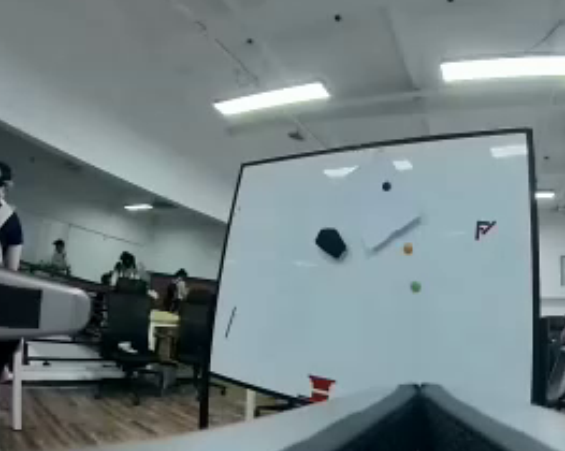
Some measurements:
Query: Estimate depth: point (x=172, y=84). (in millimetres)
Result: about 4533 millimetres
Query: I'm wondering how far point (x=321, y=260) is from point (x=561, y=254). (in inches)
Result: about 207.8 inches
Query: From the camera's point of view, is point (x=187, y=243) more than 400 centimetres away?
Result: yes
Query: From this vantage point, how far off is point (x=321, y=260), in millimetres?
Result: about 1134 millimetres
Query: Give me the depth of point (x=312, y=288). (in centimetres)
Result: about 112.6 centimetres
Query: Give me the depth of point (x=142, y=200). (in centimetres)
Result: about 587.9 centimetres
